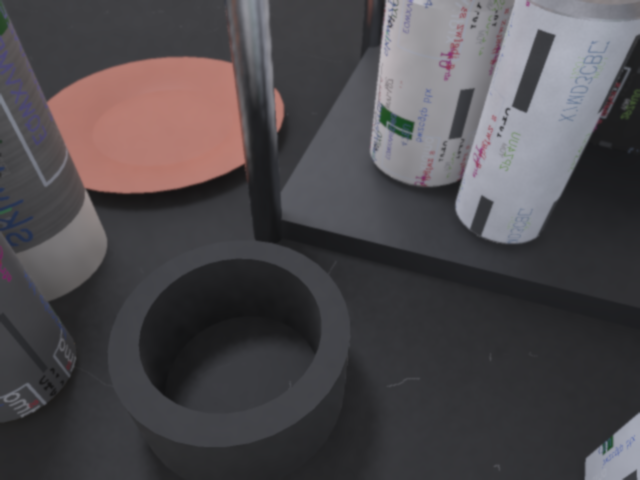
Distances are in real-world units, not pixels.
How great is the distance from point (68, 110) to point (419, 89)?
285 mm

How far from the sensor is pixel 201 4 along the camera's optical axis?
56.9 centimetres

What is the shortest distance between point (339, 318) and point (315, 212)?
0.346ft

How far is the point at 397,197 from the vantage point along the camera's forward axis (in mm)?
306

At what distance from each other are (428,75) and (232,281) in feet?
0.491

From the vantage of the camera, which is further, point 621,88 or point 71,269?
point 621,88

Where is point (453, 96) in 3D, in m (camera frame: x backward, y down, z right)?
(-0.260, -0.078, 0.073)

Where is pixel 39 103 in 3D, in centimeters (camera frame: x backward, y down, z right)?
(-22.2, -6.4, -13.1)

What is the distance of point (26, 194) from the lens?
0.224 m

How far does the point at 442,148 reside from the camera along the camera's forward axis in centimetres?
28.5

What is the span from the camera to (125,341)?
0.195m

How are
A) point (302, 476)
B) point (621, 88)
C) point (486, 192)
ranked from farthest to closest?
1. point (621, 88)
2. point (486, 192)
3. point (302, 476)

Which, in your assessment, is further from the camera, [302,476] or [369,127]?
[369,127]

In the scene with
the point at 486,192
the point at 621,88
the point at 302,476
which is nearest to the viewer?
the point at 302,476

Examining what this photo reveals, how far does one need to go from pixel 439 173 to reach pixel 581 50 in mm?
116

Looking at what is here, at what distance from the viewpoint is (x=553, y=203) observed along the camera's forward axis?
25.8 centimetres

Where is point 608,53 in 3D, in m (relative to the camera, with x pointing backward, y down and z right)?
(-0.192, -0.076, 0.117)

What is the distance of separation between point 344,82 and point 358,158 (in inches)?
5.54

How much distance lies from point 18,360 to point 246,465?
104 mm

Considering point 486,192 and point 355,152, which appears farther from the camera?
point 355,152

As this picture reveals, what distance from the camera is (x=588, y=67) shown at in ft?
0.644

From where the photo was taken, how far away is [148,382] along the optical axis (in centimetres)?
18.3

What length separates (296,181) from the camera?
0.316 meters
